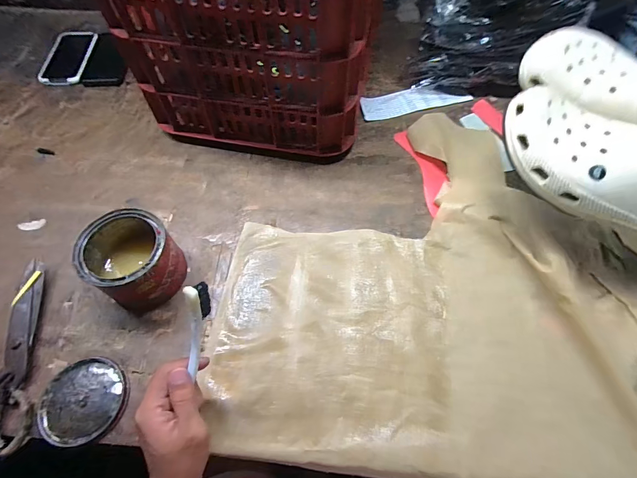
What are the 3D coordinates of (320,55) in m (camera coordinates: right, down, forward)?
(0.002, -0.226, 0.426)

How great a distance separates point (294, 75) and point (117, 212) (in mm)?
293

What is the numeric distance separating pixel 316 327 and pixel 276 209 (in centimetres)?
19.5

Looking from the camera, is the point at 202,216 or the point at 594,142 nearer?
the point at 594,142

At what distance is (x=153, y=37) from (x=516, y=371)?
0.62 meters

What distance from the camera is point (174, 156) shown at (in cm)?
58.8

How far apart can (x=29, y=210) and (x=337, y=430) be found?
21.28 inches

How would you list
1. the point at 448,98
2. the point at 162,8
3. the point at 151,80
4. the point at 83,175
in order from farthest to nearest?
the point at 448,98 → the point at 83,175 → the point at 151,80 → the point at 162,8

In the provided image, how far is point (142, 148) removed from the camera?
0.60 m

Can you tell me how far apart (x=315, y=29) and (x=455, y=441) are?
1.606 ft

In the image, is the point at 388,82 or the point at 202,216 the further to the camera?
the point at 388,82

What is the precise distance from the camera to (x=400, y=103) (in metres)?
0.65

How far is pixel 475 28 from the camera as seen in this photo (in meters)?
0.54

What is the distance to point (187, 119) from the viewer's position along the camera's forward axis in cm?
57.9

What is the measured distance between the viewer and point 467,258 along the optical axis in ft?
1.58

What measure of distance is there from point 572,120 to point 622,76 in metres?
0.08

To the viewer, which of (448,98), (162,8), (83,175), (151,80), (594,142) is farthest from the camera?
(448,98)

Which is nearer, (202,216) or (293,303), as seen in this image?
(293,303)

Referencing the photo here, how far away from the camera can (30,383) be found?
0.41m

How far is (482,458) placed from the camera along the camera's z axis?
1.229 feet

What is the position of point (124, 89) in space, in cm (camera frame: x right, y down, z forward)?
(-37.1, -28.5, 66.0)

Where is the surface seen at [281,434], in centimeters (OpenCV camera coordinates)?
(-4.2, 21.9, 38.5)

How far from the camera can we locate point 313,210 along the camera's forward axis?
536 millimetres
